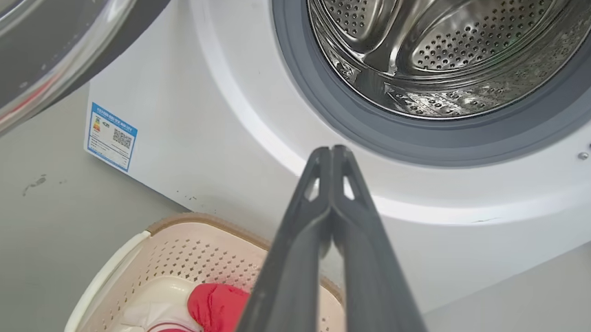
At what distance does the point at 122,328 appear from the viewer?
1.542 feet

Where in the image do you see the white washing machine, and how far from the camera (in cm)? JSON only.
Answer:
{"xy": [230, 126], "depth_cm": 42.1}

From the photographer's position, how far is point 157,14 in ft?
0.941

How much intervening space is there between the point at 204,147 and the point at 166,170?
0.315 ft

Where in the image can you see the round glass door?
[3, 23]

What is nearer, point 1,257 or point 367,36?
point 1,257

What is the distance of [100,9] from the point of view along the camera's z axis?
0.163 meters

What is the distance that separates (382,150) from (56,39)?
0.313 metres

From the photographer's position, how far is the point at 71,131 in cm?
58.6

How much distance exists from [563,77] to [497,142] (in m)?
0.096

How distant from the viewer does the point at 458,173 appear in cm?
38.7

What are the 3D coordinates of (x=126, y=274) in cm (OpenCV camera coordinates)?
(-18.6, 12.0, 41.3)

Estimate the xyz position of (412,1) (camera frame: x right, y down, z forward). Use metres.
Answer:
(0.225, -0.321, 0.617)

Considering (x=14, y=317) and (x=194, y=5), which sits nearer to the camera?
(x=194, y=5)

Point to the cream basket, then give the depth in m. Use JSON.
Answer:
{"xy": [176, 255], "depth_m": 0.485}

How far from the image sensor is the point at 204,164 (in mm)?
484

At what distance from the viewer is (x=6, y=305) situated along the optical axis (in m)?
0.435

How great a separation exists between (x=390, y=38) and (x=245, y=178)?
44.2cm

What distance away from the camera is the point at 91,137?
526 mm

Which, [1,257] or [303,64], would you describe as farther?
[1,257]
